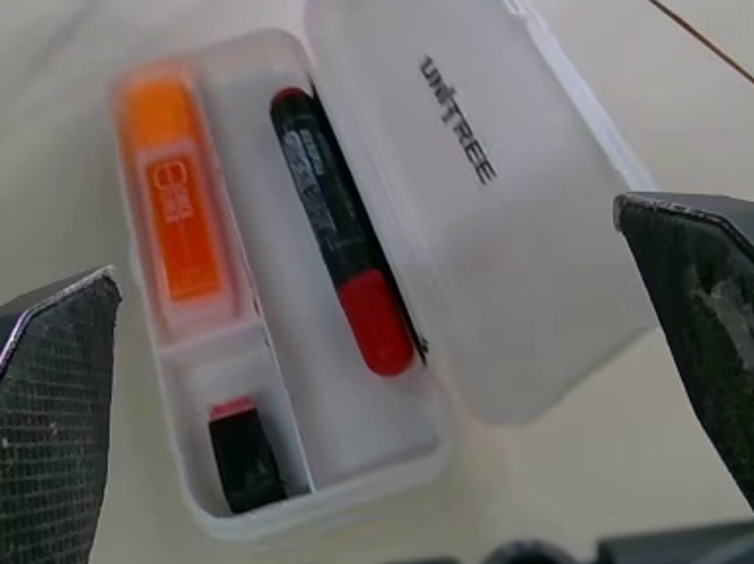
Give your best guess for how wide the red marker is. [cm] No need to be exact. Say it as you would aloud.
Two centimetres.
Estimate the distance between the camera and the red marker. [cm] No need to be exact. Say it as you would aloud.
Twenty-seven centimetres.
Compute the depth of the orange highlighter in camera coordinates. [cm] No need to be exact. Say it as you would aloud.
Twenty-eight centimetres.
